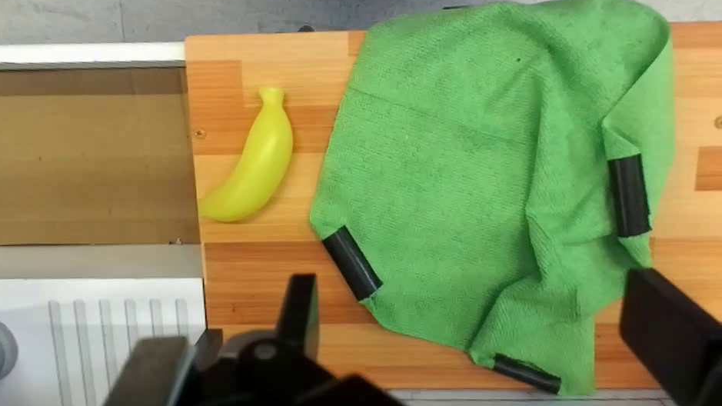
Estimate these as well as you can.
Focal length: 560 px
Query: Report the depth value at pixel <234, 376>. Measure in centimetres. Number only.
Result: 11.1
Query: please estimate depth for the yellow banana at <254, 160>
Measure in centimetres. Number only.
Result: 35.2
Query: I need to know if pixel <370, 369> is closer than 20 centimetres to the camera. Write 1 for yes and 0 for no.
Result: 0
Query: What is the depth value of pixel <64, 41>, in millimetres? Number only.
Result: 964
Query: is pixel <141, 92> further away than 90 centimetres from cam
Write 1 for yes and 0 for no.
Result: 0
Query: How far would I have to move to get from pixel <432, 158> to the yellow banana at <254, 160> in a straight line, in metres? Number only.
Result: 0.111
